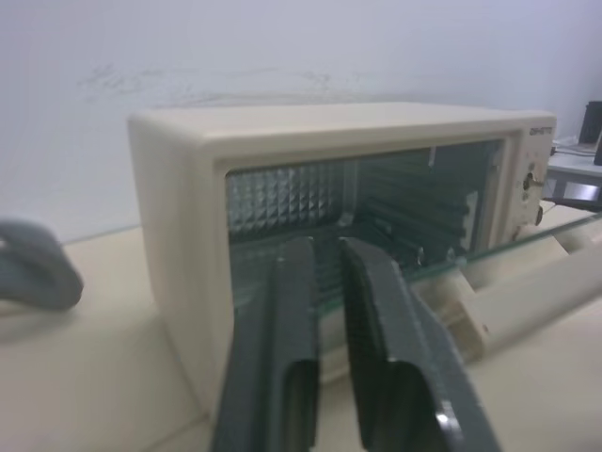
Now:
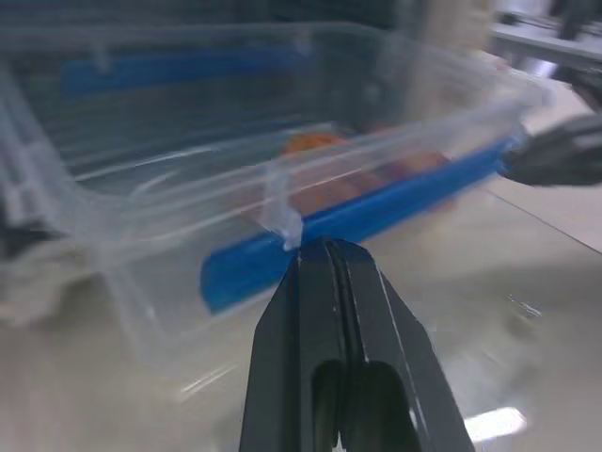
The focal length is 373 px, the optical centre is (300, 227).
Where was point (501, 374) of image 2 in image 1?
out of view
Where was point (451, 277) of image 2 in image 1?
[542, 399]
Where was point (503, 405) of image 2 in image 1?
out of view
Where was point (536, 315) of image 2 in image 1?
out of view
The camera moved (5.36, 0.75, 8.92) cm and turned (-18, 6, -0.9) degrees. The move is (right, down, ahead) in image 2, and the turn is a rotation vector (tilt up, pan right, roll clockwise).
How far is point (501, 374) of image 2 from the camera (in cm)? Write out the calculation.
In image 1: out of view, so can't triangulate
Depth by eye ~ 16.1 cm
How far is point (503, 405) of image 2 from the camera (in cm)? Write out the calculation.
In image 1: out of view, so can't triangulate
Depth by eye ~ 14.8 cm
